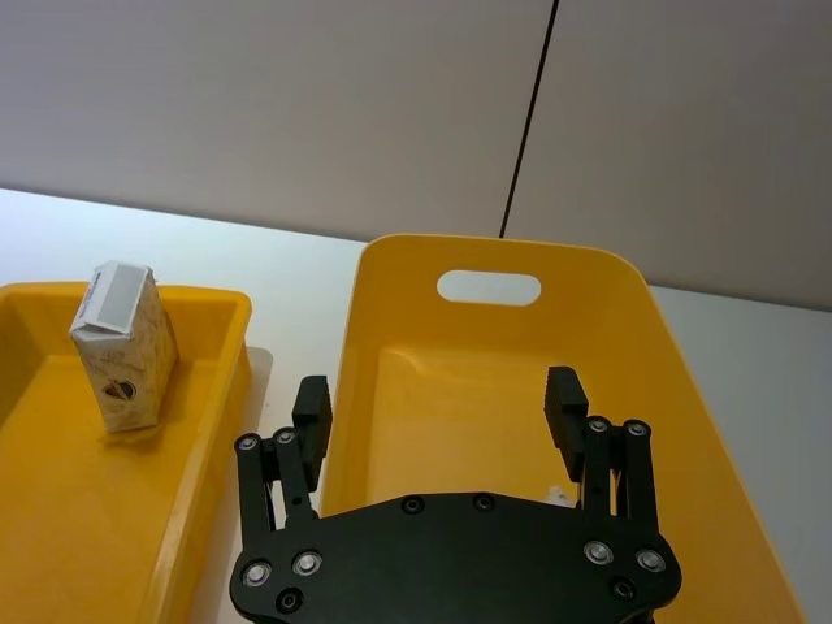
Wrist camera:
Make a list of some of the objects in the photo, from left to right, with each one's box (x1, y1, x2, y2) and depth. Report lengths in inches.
- yellow plastic bin: [0, 283, 251, 624], 12.2 in
- small carton box: [70, 261, 177, 432], 11.6 in
- yellow plastic bin: [322, 235, 803, 624], 16.3 in

